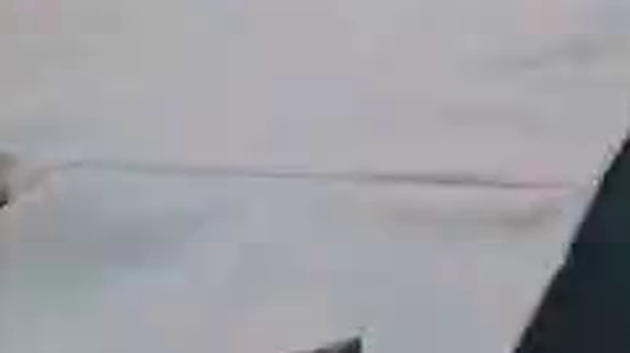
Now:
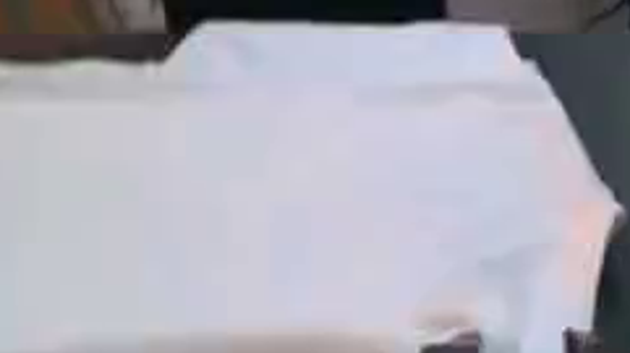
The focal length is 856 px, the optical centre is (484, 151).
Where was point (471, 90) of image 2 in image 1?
out of view
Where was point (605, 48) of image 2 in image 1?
out of view
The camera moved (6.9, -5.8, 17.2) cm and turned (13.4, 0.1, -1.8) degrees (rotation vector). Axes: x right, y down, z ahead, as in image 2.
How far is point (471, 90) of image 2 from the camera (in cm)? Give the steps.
Match in image 1: out of view, so can't triangulate
Depth: about 43.3 cm
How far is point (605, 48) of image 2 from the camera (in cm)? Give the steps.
Match in image 1: out of view, so can't triangulate
Depth: about 48.3 cm
